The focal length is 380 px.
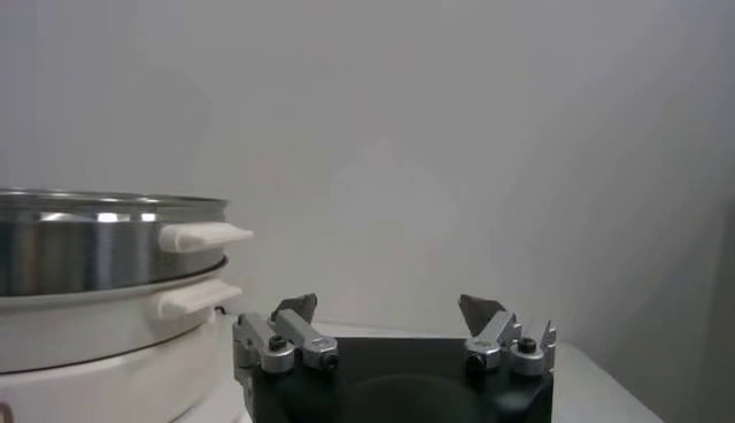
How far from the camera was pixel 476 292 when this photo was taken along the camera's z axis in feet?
2.174

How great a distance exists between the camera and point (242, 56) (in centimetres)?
68.5

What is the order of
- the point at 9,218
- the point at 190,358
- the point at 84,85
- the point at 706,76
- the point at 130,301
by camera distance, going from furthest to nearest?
the point at 84,85, the point at 706,76, the point at 190,358, the point at 130,301, the point at 9,218

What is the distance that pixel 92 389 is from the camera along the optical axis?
0.980ft

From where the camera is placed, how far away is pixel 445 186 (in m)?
0.658

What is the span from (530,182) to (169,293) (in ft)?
1.842

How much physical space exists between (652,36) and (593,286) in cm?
42.4

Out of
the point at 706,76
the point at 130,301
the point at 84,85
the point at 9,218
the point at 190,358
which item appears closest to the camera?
the point at 9,218

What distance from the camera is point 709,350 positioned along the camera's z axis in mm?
629

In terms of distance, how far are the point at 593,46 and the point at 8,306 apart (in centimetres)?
79.8

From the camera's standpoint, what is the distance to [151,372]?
1.089 ft

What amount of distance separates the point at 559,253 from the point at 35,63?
3.454 feet

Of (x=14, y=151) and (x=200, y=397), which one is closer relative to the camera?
(x=200, y=397)

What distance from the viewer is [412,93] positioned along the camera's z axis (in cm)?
65.5

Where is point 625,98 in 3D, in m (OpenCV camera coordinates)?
(0.421, -0.191, 0.619)

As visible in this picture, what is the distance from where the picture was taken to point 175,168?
710mm

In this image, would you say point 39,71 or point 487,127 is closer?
point 487,127

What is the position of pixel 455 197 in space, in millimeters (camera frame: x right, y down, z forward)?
(146, -28, 657)

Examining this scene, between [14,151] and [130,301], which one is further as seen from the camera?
[14,151]

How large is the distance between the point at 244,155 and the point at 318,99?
0.566 ft

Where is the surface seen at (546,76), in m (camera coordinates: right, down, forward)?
(0.294, -0.230, 0.630)

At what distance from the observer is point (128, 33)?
0.709m

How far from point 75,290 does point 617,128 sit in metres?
0.748
